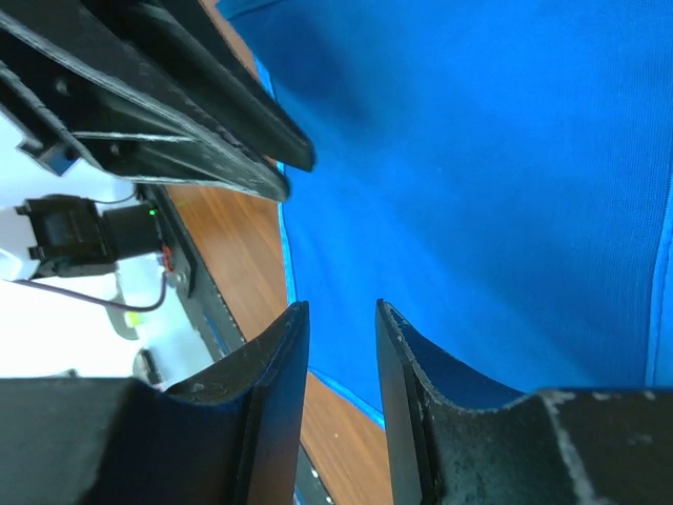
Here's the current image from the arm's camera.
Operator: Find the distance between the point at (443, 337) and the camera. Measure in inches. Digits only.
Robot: 7.4
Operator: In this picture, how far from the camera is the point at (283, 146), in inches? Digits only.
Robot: 5.9
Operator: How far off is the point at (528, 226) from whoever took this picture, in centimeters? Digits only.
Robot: 14.2
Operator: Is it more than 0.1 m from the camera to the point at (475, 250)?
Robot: Yep
